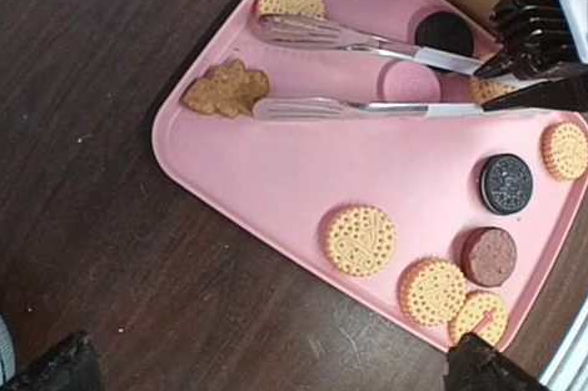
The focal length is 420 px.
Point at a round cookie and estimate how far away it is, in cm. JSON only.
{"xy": [360, 241], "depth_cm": 26.4}
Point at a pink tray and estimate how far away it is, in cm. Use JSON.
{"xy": [277, 176], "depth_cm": 27.6}
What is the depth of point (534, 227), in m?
0.28
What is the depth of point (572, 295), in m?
0.28
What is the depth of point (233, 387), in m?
0.26
